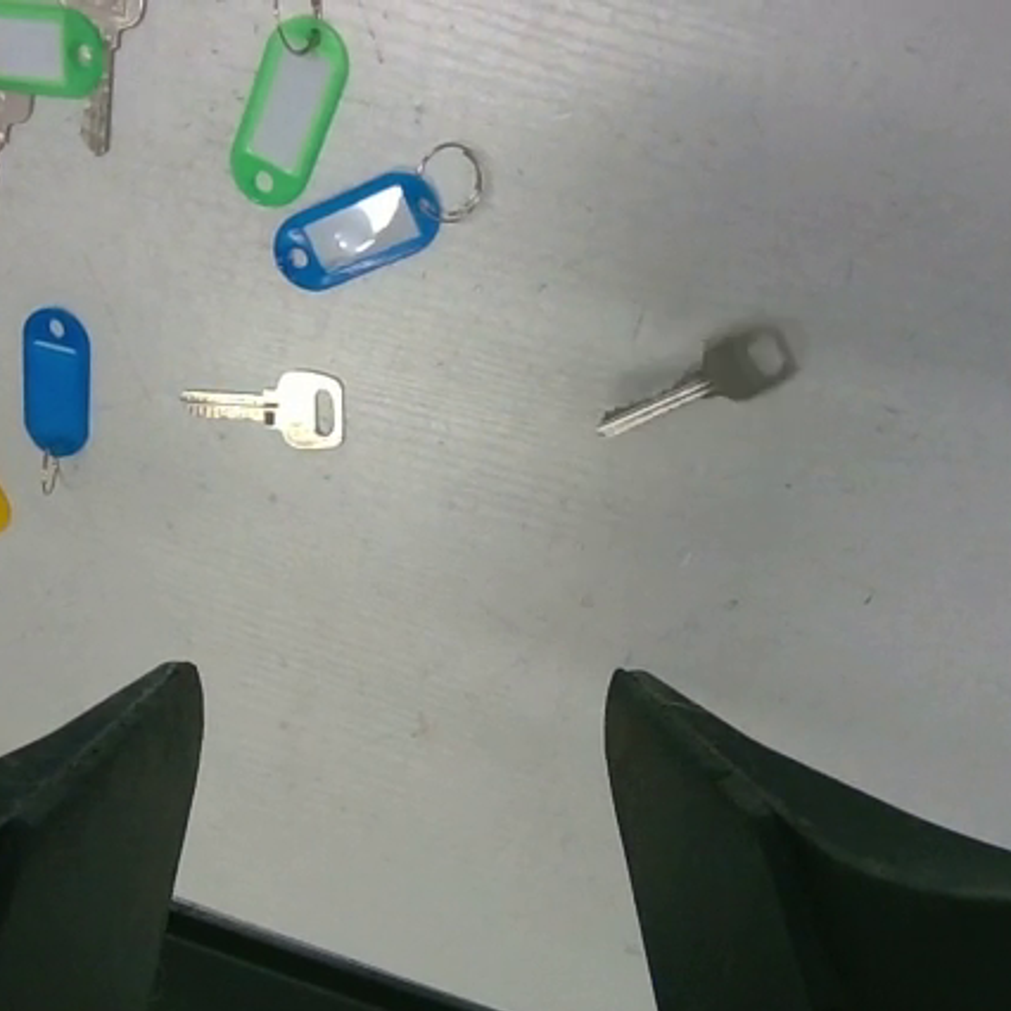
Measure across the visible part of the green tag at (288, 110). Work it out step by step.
Real span ≈ 2.3 cm
Edge pixels: (249, 97), (330, 124)
Apparent span = √((330 - 249)² + (124 - 97)²) = 85 px
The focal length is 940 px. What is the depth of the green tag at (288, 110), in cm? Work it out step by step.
Depth = focal length · real span / apparent span = 940 · 2.3 / 85 = 25.4 cm
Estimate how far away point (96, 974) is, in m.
0.10
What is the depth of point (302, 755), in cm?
34.6
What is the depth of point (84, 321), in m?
0.29
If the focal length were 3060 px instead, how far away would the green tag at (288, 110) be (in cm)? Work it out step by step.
Depth = focal length · real span / apparent span = 3060 · 2.3 / 85 = 82.8 cm
